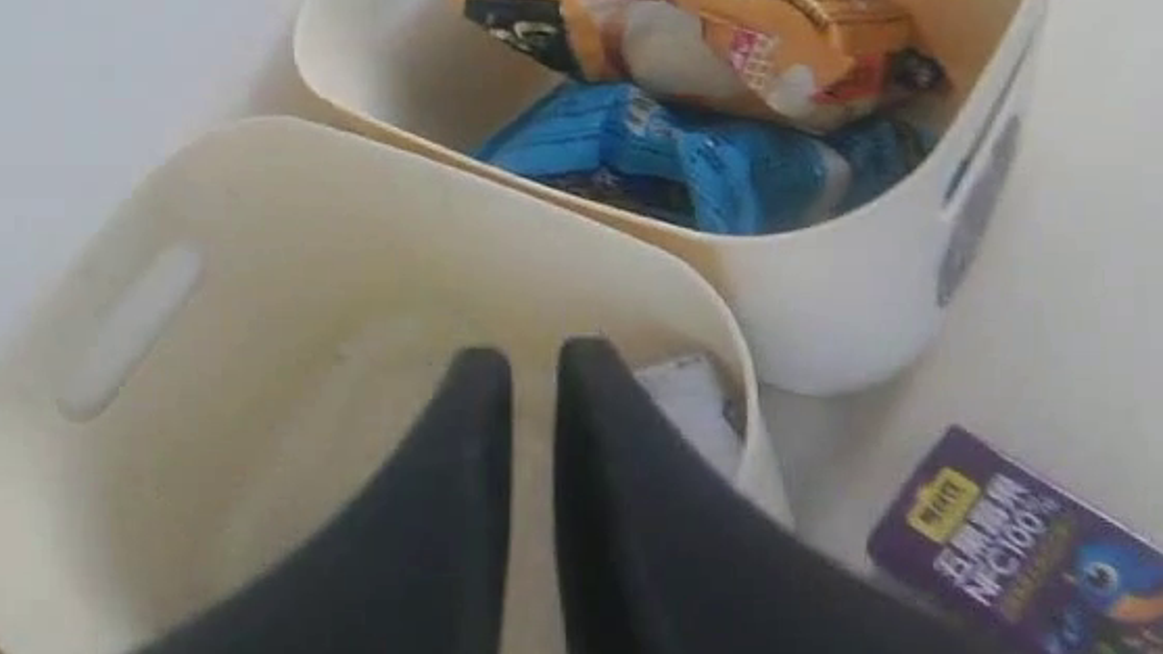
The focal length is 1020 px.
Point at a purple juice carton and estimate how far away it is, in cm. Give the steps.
Pixel: (1003, 550)
Endpoints: (1004, 640), (1089, 508)
Span in the image = sqrt((1089 - 1004)^2 + (640 - 508)^2) = 157 px
Real span: about 4.7 cm
Distance from the camera = focal length * real span / span in the image = 1020 * 4.7 / 157 = 30.5 cm
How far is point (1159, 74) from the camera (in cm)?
40.7
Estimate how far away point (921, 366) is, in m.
0.377
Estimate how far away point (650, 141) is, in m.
0.350
